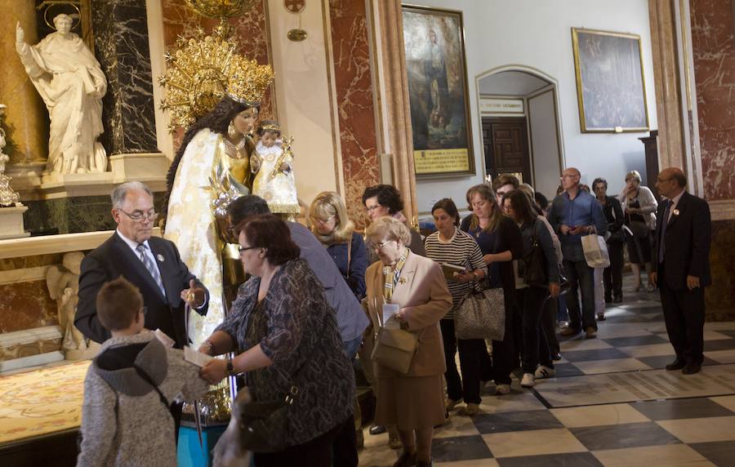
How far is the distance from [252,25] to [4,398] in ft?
13.9

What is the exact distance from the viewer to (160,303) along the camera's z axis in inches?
136

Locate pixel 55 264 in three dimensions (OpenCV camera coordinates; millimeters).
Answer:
(-2611, 256, 6445)

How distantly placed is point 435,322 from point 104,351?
1.98 m

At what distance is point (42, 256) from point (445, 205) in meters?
3.43

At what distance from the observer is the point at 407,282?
407 cm

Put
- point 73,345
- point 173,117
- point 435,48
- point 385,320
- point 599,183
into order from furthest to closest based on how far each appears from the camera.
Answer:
point 435,48
point 599,183
point 73,345
point 173,117
point 385,320

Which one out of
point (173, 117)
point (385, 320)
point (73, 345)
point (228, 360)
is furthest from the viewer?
point (73, 345)

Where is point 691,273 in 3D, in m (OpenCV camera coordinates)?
(2.48, 0.30, 5.91)

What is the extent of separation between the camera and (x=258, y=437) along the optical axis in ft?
8.59

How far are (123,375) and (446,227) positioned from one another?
10.4 feet

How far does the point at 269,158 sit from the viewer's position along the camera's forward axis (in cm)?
484

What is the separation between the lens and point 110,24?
6754 millimetres

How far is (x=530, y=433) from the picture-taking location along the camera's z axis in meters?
4.82

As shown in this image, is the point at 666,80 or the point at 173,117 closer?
the point at 173,117

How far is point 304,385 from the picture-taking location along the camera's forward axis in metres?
2.72

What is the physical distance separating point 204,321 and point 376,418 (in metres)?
1.16

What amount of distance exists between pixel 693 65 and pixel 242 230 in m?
7.31

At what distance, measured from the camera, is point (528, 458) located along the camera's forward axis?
434cm

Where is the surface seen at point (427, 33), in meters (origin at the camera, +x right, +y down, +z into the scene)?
(1.02, -3.40, 13.13)

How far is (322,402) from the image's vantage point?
2.74 meters

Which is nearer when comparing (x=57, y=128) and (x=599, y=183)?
(x=57, y=128)

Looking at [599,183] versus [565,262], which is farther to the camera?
[599,183]
